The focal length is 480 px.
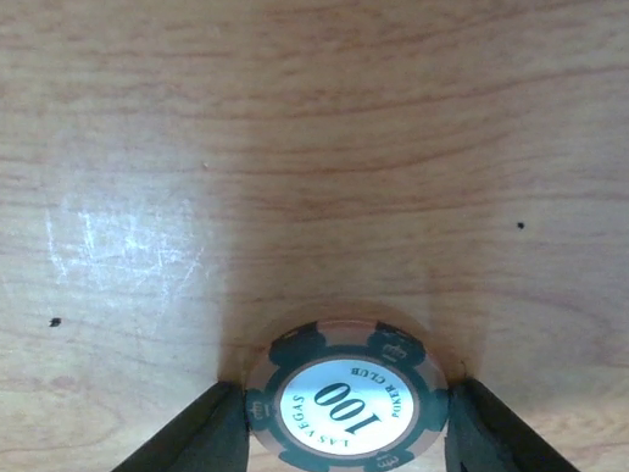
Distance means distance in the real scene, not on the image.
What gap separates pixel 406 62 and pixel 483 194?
24 millimetres

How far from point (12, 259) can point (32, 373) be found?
2.6 cm

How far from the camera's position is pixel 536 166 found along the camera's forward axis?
7.1 centimetres

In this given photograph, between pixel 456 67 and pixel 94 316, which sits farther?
pixel 94 316

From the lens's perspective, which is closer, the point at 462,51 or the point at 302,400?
the point at 462,51

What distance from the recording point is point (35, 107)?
0.235 ft

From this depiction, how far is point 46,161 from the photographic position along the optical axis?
0.075 meters

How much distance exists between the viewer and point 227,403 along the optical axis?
0.082 metres

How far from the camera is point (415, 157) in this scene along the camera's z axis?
72mm

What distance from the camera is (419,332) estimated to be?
86mm

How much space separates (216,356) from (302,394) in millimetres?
18

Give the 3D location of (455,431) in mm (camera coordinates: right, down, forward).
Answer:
(26, 36, 86)

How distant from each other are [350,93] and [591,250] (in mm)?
48

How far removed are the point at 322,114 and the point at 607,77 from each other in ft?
0.134

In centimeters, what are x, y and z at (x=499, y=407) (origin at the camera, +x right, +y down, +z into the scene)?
(3.0, 2.8, 7.5)

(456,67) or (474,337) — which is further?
(474,337)

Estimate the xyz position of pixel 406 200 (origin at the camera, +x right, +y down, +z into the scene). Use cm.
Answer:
(1.5, -0.6, 7.5)

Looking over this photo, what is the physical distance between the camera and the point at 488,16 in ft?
0.204

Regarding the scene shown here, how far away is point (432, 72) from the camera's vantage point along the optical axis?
66 mm

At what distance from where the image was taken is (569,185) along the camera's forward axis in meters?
0.072

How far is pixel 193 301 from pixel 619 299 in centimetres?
7.6
